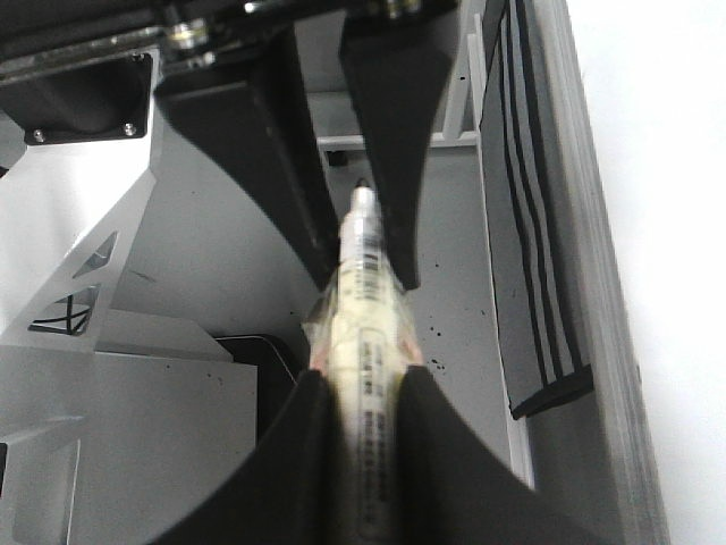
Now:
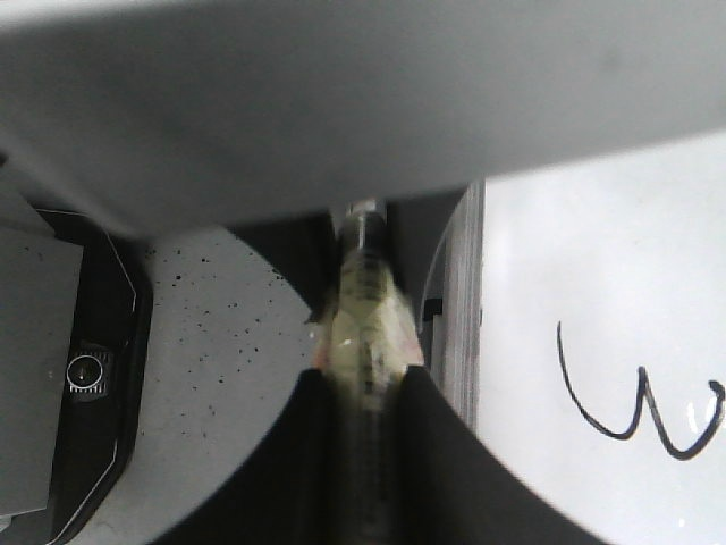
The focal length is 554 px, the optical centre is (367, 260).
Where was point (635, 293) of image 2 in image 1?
out of view
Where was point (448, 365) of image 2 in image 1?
[612, 436]
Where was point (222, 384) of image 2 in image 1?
hidden
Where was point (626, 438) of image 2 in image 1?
out of view
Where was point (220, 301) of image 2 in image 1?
hidden
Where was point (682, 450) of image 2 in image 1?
out of view
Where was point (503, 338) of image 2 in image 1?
[671, 396]
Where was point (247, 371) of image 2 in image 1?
hidden
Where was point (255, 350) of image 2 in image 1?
hidden
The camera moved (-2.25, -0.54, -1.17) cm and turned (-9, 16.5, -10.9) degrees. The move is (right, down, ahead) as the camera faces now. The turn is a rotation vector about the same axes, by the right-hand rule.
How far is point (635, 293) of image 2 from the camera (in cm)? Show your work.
Same point in image 1: out of view, so can't triangulate
Depth by eye ≈ 24.5 cm
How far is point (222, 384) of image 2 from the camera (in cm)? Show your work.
Same point in image 1: hidden, so can't triangulate
Depth by eye ≈ 103.8 cm
